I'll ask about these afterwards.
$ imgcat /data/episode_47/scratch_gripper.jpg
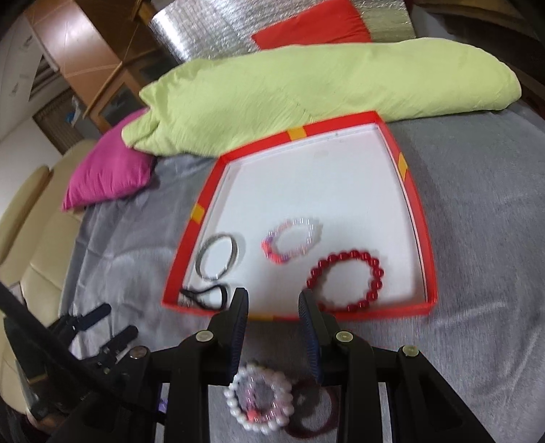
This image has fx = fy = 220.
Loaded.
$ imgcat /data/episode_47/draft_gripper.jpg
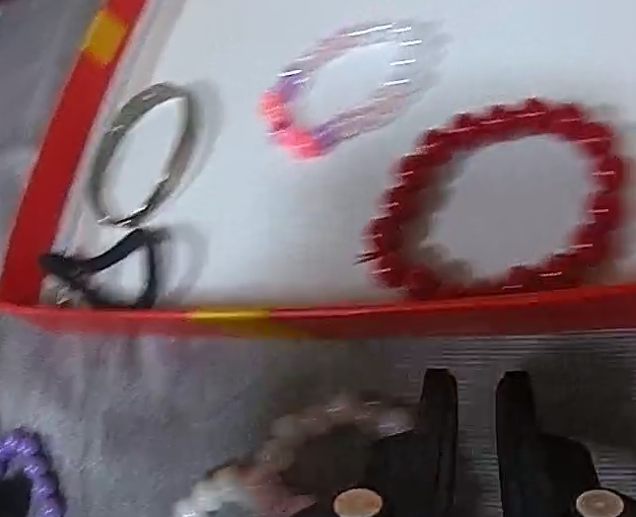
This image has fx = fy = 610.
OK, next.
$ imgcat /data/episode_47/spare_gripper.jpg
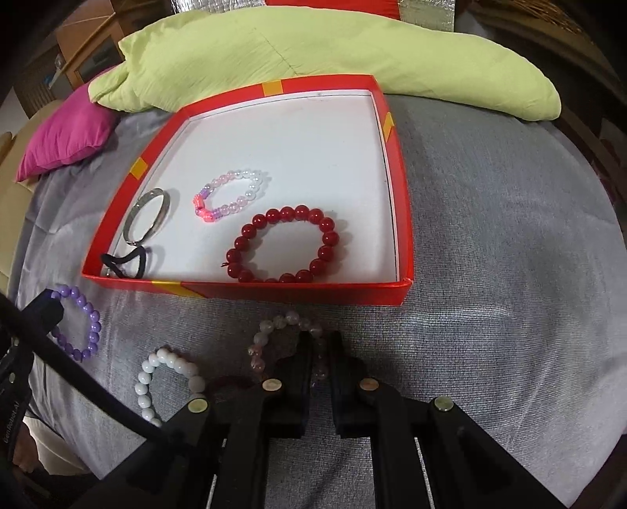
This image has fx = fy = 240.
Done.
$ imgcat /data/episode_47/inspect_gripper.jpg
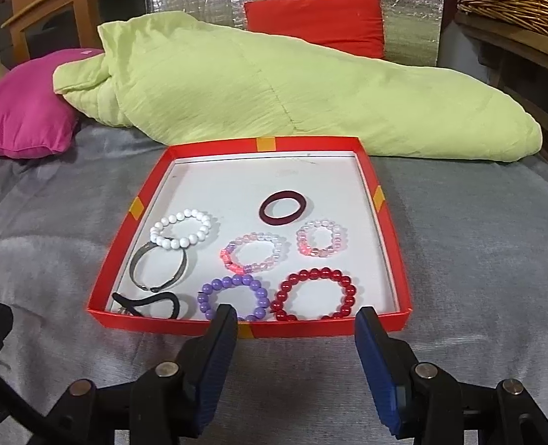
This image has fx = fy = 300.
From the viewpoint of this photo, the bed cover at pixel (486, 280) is 241 millimetres away.
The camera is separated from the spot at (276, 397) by 188 millimetres.
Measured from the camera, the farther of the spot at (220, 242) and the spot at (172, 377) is the spot at (220, 242).
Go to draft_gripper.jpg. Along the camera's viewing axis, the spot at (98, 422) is 203 millimetres out.
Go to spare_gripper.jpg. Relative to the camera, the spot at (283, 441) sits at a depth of 104 millimetres.
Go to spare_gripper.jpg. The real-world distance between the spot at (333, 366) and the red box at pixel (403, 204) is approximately 88 millimetres.
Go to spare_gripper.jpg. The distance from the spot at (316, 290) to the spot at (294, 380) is 42 millimetres.
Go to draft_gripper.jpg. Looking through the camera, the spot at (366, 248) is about 158 millimetres away.
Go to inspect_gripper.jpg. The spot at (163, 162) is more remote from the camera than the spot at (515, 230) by 111 millimetres.
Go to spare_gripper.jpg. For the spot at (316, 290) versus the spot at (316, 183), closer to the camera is the spot at (316, 290).
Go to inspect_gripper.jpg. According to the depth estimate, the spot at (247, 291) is 255 millimetres from the camera.
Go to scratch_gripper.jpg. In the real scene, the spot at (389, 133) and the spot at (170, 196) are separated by 448 millimetres, point to point.
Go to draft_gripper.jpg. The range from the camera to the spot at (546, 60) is 158 millimetres.
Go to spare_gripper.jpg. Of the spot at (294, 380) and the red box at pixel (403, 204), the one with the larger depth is the red box at pixel (403, 204).
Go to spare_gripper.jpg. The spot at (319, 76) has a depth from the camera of 215 millimetres.
